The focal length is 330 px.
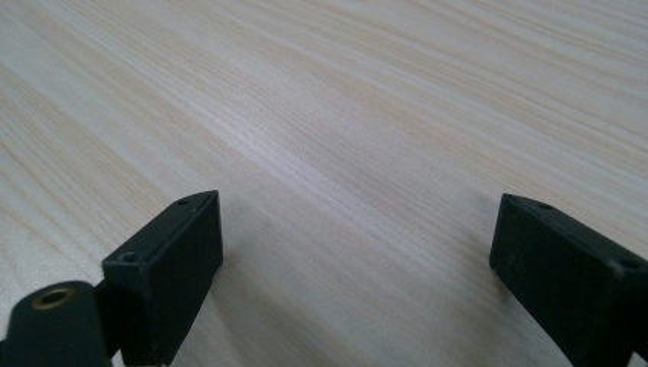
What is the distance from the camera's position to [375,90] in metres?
0.135

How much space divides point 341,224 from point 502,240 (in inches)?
1.82

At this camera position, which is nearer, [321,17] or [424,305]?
[424,305]

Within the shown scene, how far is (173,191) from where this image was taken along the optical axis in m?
0.113

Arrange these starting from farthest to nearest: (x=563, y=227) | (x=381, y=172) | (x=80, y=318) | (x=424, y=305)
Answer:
1. (x=381, y=172)
2. (x=424, y=305)
3. (x=563, y=227)
4. (x=80, y=318)

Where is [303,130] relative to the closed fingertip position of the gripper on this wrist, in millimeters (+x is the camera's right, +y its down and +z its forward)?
(-16, -26, 13)

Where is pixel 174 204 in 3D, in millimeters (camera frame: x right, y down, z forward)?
(-34, 5, 77)

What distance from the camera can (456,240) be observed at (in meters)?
0.106

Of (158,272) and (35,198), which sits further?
(35,198)

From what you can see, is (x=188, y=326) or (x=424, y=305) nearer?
(x=188, y=326)

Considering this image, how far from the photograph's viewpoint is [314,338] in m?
0.092

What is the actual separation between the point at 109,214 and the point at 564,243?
0.126 metres

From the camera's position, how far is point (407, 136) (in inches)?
4.89

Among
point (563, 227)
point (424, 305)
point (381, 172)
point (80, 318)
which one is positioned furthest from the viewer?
point (381, 172)

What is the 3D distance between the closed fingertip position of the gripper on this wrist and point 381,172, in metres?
0.016

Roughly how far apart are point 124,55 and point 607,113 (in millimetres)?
201

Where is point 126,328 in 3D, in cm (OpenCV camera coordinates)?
(-3.4, 2.5, 5.7)

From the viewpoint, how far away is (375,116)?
0.128 m

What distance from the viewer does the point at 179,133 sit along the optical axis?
124mm

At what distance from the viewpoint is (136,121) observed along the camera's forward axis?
0.416ft

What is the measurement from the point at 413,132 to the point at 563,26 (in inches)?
3.91

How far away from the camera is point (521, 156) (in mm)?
120

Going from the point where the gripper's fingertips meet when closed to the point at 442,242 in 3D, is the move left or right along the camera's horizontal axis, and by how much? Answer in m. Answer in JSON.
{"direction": "right", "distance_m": 0.029}

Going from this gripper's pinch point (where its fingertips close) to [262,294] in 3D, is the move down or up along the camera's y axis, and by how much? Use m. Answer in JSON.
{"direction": "down", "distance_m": 0.026}

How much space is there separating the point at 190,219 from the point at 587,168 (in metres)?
0.132

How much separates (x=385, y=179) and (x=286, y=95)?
0.173 ft

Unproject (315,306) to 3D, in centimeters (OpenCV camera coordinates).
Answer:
(-0.2, 3.6, 9.6)
